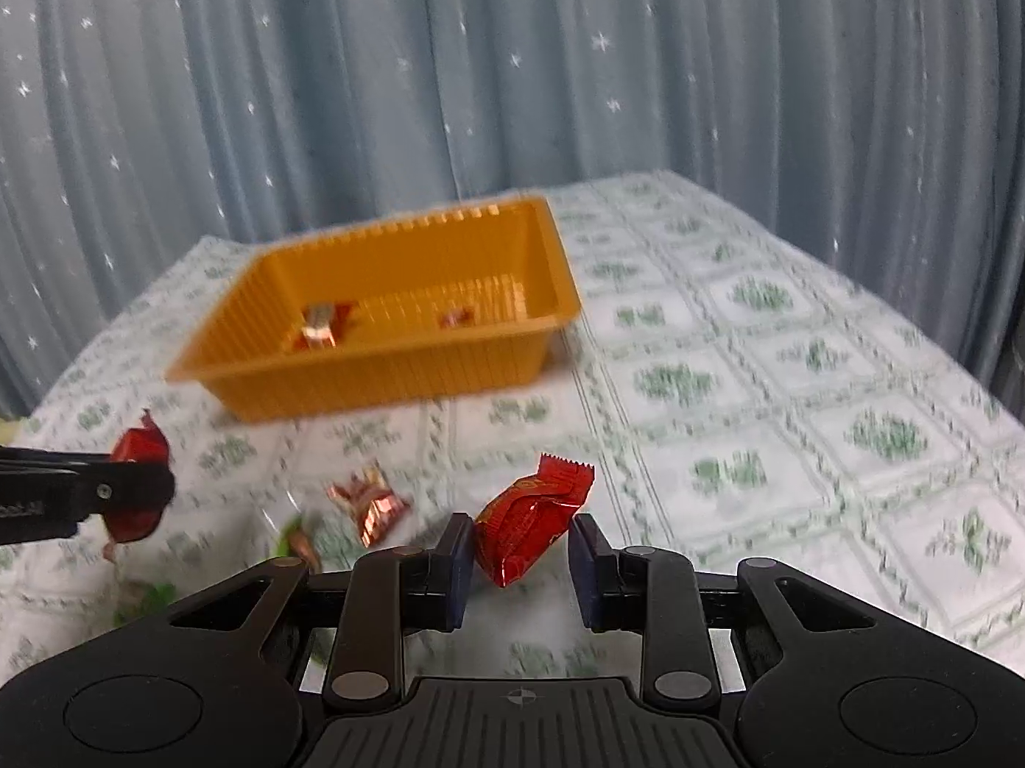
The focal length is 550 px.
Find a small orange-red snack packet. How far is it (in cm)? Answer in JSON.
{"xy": [530, 520], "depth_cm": 14.2}
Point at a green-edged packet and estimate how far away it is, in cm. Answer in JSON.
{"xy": [297, 541], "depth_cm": 24.5}
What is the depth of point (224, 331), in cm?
38.2
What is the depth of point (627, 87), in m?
0.731
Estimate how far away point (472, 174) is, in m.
0.800
